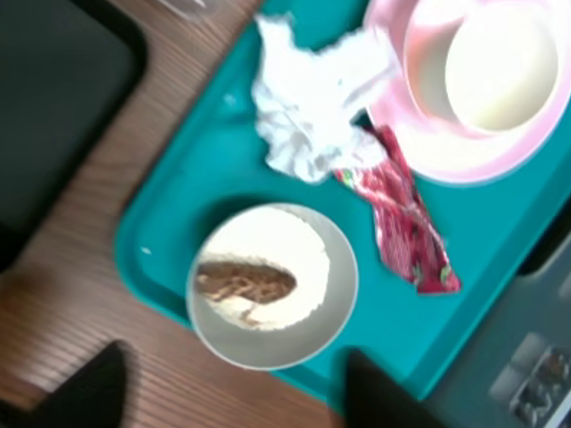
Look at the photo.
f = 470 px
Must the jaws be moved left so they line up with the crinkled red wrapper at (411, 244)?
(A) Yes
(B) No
B
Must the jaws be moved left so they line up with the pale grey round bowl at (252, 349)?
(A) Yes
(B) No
B
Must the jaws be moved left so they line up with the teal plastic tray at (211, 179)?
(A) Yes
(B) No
A
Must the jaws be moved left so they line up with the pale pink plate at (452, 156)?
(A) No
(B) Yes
A
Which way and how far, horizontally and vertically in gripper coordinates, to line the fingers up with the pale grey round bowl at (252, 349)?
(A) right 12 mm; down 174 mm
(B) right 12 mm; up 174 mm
A
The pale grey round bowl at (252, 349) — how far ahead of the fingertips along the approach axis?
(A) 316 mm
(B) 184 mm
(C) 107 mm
B
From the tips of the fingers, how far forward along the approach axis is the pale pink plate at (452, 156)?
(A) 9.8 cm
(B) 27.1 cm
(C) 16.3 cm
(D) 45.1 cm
B
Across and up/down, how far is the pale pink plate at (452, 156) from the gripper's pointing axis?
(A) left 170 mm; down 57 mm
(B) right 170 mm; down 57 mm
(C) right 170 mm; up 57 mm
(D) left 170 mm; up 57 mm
B
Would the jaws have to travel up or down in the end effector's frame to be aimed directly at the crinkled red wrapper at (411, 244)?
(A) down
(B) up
A
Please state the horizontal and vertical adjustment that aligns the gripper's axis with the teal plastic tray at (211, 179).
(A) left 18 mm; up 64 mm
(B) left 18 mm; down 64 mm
B
